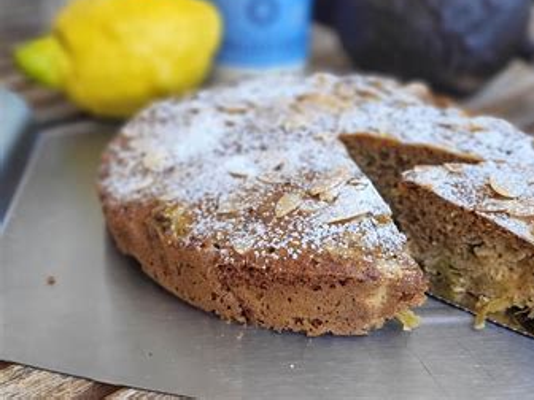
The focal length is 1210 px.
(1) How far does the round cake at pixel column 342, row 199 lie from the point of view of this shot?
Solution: 52.7 cm
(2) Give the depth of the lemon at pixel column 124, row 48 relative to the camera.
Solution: 65.2 cm
